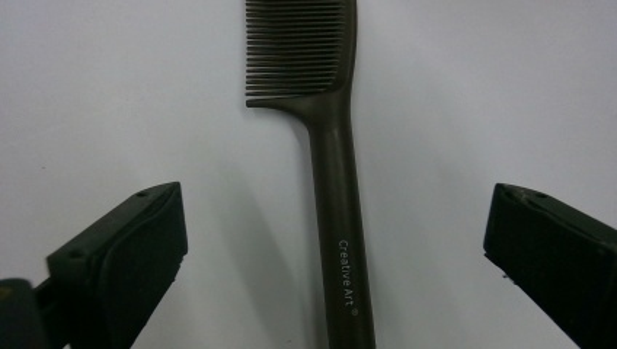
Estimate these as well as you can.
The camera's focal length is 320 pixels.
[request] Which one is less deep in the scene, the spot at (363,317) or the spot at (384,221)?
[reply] the spot at (363,317)
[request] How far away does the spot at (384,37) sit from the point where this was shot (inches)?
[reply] ~6.1in
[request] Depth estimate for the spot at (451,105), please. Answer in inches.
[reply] ~6.2in
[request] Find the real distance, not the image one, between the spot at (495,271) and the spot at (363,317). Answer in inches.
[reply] ~3.1in
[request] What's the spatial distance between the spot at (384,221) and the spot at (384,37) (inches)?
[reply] ~3.6in
